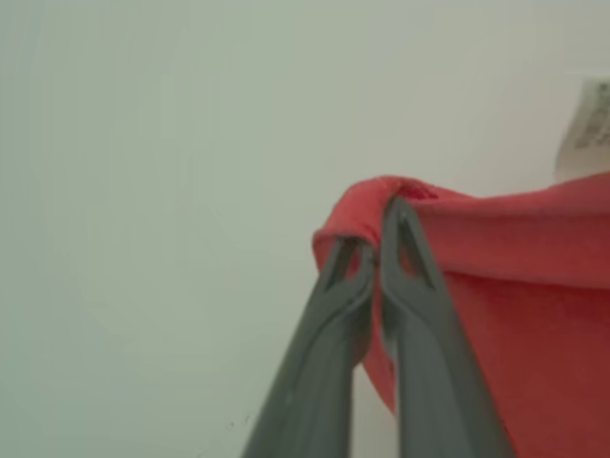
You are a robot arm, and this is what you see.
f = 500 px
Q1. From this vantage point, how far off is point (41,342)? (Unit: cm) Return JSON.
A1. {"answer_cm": 22.3}

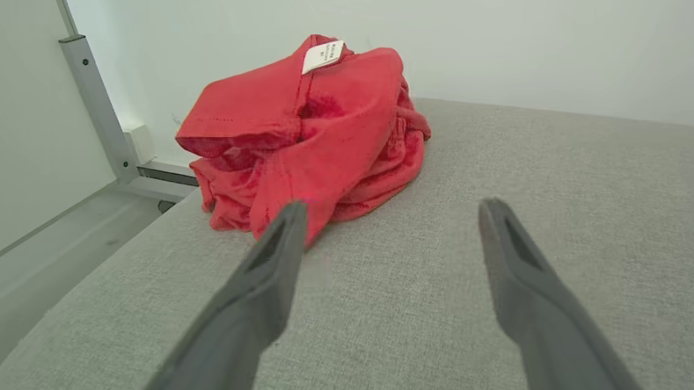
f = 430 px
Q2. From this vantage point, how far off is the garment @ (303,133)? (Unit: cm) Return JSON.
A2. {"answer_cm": 31.2}

